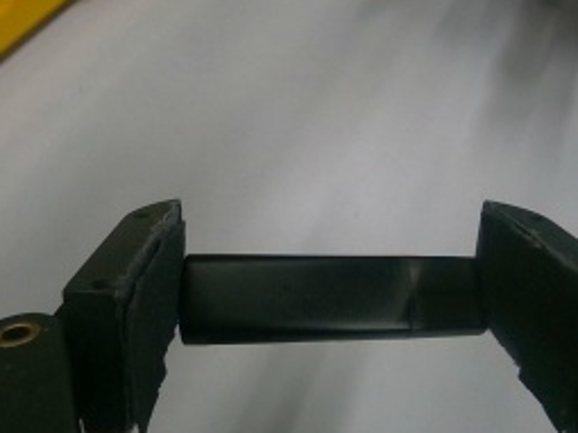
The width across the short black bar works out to 0.5 inches.
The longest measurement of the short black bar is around 2.1 inches.
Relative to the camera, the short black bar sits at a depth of 3.3 inches.
